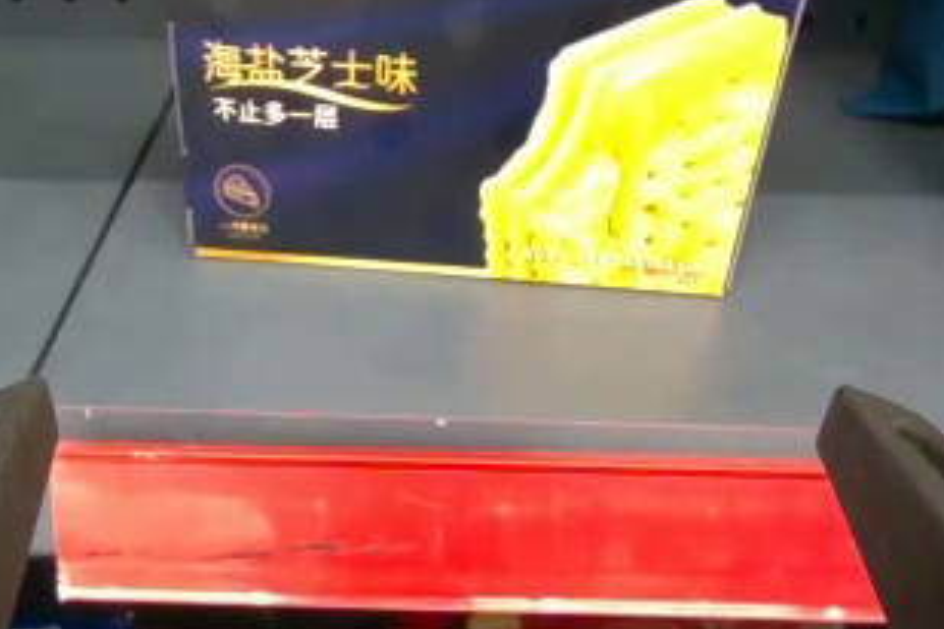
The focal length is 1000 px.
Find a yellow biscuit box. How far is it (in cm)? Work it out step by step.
Location: (484, 65)
Edges: (178, 96), (777, 96)
Span in pixels = 777 − 178 = 599 px
Real span ≈ 18.5 cm
Depth = focal length × real span ÷ span in pixels = 1000 × 18.5 ÷ 599 = 30.9 cm
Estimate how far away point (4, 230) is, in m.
0.333
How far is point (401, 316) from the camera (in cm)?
30.2
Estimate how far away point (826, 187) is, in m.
0.389
